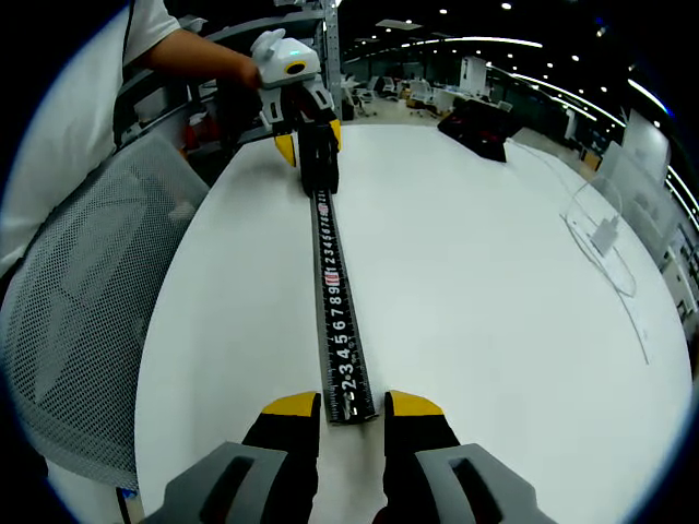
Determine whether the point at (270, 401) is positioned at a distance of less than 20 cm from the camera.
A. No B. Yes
B.
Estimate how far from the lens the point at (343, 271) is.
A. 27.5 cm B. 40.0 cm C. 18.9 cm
C.
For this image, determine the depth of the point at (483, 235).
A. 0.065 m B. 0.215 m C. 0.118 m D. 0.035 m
B.
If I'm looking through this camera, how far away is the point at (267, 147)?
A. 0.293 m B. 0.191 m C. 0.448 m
C.
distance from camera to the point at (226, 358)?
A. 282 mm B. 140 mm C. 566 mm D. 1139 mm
B.
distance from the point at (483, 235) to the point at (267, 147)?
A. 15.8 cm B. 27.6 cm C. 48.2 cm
C.
